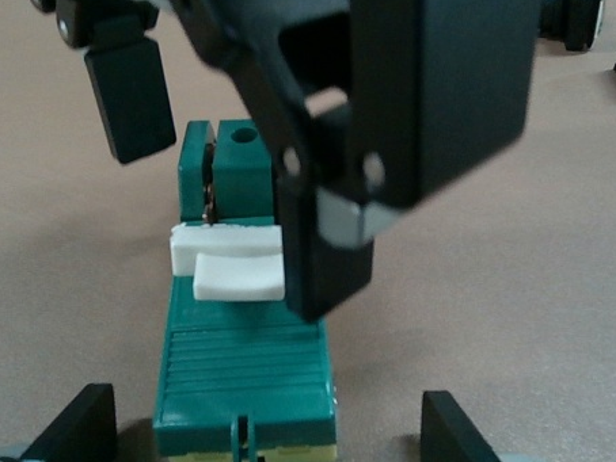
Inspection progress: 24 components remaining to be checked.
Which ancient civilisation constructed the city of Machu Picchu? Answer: The Inca civilisation
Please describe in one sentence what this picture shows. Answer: A black robotic gripper is positioned over a small green device with a white lever-like part, which rests on a plain brownish-grey surface.
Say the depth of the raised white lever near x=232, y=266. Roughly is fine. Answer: about 133 mm
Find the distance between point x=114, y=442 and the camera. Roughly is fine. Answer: about 149 mm
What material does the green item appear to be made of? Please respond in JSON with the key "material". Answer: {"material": "plastic"}
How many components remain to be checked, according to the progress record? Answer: 24 components
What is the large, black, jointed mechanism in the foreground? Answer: A robotic gripper
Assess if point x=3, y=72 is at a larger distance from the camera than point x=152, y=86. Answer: yes
